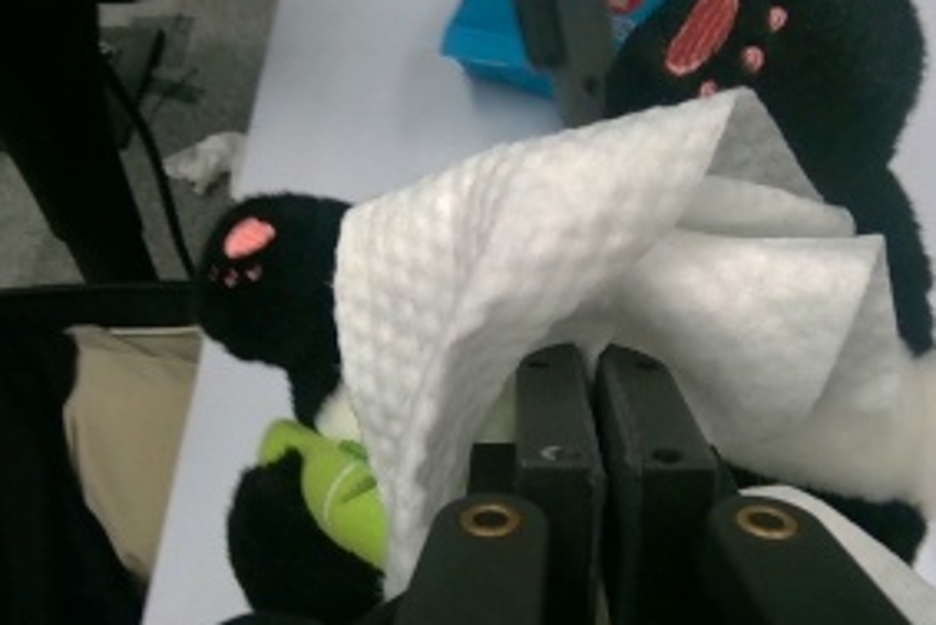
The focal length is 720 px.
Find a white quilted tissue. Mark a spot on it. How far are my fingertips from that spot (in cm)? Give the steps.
Where the fingertips would meet: pixel (569, 392), depth: about 11.2 cm
White quilted tissue: pixel (643, 233), depth: about 9.9 cm
Ahead = object depth - fingertip depth = 9.9 - 11.2 = -1.3 cm
Right of the fingertips: about 0.9 cm
Down from the fingertips: about -2.3 cm
Total distance = sqrt(ahead^2 + right^2 + down^2) = sqrt((-1.3)^2 + 0.9^2 + (-2.3)^2) = 2.8 cm
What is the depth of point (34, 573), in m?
0.30
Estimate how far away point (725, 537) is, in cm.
6.7
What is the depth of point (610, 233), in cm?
9.7
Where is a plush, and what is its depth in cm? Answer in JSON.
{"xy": [792, 28], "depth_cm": 12.4}
